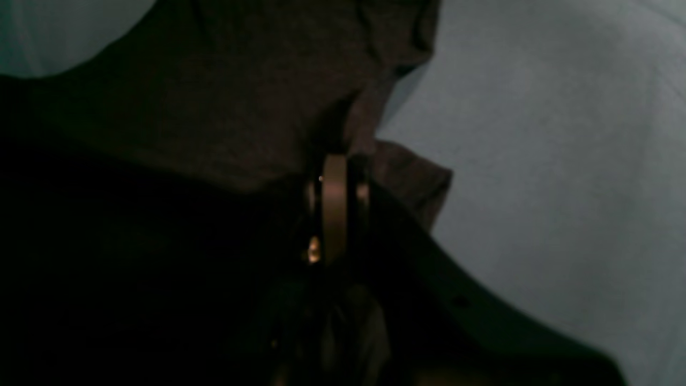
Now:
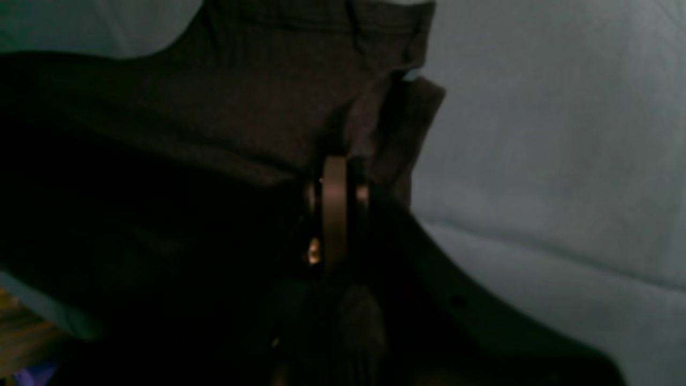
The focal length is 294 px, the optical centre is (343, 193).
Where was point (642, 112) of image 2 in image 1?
[646, 239]
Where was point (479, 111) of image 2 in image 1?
[470, 230]
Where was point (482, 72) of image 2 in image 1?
[473, 186]
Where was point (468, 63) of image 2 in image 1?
[458, 175]
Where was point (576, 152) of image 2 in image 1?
[575, 281]
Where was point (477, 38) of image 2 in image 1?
[468, 148]
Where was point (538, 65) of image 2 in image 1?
[534, 181]
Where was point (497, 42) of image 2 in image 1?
[490, 153]
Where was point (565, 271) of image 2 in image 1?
out of view
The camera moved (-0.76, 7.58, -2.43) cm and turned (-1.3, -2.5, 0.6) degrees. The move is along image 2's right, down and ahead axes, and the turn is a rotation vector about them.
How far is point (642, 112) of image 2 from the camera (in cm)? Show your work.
In image 1: (646, 239)
Lens distortion: small
Without the rotation = (646, 239) rotated by (1.3, 2.5, -0.6) degrees = (673, 231)
Parallax in y = 231 - 112 = 119 px
Pixels from centre = 231 - 193 = 38 px
Depth = (focal length * move down - pixels from centre * move ahead) / parallax = (294 * 7.58 - 38 * (-2.43)) / 119 = (2228.52 - (-92.34)) / 119 = 2320.86 / 119 = 19.5 cm
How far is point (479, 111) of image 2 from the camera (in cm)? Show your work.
In image 1: (470, 230)
Lens distortion: small
Without the rotation = (470, 230) rotated by (1.3, 2.5, -0.6) degrees = (486, 222)
Parallax in y = 222 - 111 = 111 px
Pixels from centre = 222 - 193 = 29 px
Depth = (focal length * move down - pixels from centre * move ahead) / parallax = (294 * 7.58 - 29 * (-2.43)) / 111 = (2228.52 - (-70.47)) / 111 = 2298.99 / 111 = 20.7 cm
